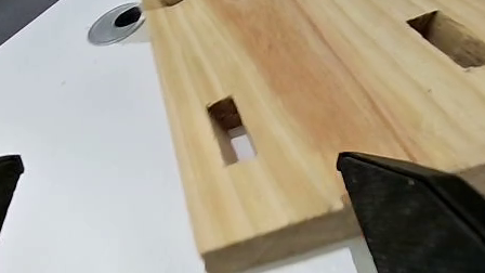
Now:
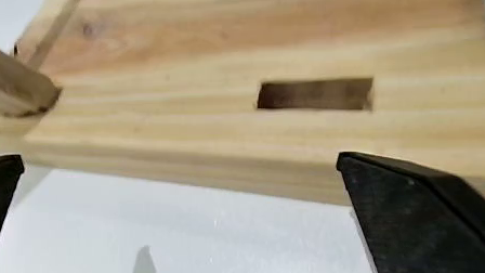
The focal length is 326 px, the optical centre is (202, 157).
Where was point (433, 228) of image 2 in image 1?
on the gripper
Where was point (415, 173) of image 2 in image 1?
on the gripper
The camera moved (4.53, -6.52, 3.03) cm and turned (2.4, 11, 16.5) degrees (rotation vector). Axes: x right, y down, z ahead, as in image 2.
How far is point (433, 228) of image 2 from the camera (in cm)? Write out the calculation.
Match in image 1: it moves with the camera, so can't triangulate
Depth ≈ 6.1 cm
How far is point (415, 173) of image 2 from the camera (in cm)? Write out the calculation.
Match in image 1: it moves with the camera, so can't triangulate
Depth ≈ 6.7 cm
